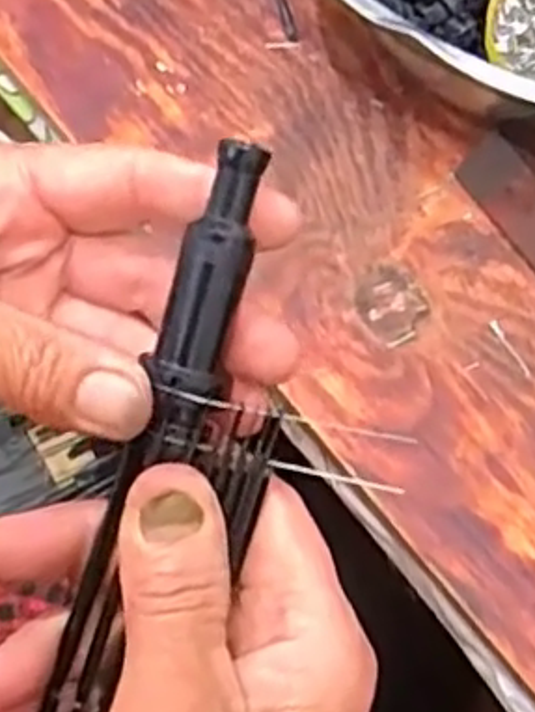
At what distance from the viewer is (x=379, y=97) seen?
463 millimetres

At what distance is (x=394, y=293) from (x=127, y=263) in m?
0.16

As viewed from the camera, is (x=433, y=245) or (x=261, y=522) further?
(x=433, y=245)

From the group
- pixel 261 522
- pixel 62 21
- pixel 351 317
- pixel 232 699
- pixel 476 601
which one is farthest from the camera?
pixel 62 21

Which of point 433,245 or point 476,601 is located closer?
point 476,601

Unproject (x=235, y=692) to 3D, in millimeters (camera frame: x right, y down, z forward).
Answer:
(-7, 75, 240)

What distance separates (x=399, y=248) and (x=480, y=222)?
36 mm

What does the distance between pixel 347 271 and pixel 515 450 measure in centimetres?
9.8

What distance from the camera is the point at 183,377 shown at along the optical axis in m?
0.26

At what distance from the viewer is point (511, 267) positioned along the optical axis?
429 millimetres

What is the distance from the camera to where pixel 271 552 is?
25.9cm

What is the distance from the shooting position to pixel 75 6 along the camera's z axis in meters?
0.49

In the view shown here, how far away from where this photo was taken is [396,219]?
43.8cm

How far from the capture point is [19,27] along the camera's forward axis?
18.90 inches

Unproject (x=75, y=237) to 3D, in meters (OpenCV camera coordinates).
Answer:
(-0.051, -0.032, 0.287)

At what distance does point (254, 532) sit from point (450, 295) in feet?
0.63

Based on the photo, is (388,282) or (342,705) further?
(388,282)

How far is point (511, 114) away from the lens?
0.43 m

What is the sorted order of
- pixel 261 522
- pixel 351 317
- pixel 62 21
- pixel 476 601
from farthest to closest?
pixel 62 21, pixel 351 317, pixel 476 601, pixel 261 522

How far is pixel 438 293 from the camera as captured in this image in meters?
0.42

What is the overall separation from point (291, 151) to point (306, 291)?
67mm

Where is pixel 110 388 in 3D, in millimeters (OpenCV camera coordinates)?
(-37, 8, 258)

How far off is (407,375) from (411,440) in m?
0.03
